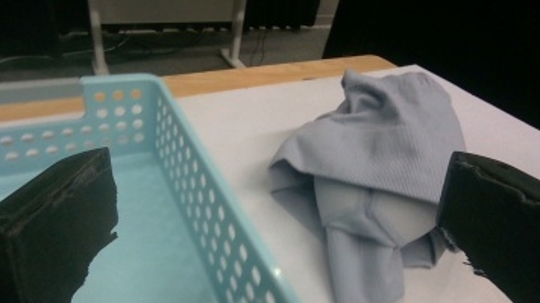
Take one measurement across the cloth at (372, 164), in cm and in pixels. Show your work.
Real size ~ 16.0 cm
Endpoints: (338, 106), (431, 266)
Size in pixels = sqrt((431 - 338)**2 + (266 - 106)**2) = 185 px
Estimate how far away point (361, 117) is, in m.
0.283
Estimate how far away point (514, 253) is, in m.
0.066
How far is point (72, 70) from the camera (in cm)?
164.1
